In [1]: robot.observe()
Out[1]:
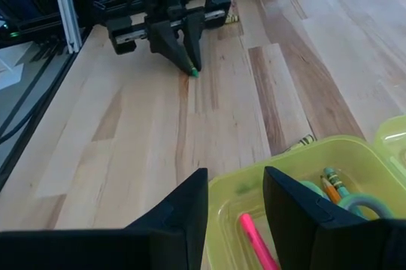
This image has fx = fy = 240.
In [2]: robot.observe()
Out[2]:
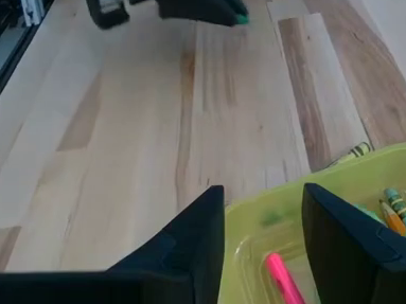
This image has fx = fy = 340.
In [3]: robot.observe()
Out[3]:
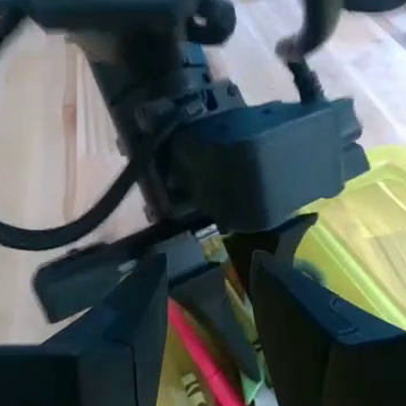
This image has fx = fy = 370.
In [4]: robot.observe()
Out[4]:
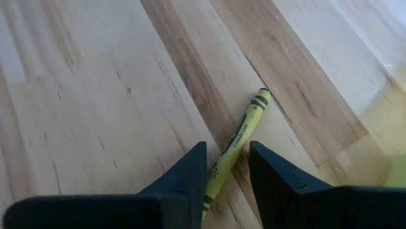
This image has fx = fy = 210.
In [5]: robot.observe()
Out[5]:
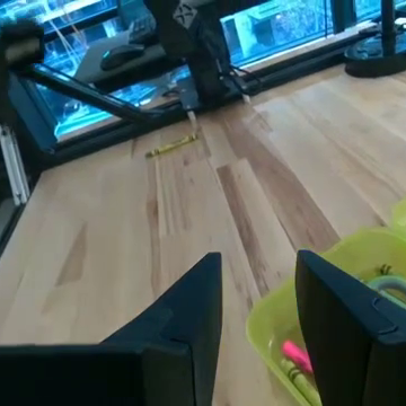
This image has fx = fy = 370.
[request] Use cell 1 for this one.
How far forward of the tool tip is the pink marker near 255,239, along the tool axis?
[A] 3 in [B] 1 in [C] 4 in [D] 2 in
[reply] D
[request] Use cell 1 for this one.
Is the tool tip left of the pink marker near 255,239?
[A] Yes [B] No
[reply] A
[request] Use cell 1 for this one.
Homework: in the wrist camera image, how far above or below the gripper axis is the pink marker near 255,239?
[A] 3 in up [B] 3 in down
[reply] B
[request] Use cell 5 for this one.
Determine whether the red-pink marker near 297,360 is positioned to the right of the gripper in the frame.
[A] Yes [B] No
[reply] A
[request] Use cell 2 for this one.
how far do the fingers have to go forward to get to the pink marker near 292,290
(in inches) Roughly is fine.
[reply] 2 in
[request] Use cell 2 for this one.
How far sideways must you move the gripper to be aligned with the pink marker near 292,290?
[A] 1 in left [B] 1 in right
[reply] B
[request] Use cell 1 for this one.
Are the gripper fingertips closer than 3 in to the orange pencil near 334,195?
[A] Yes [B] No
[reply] B
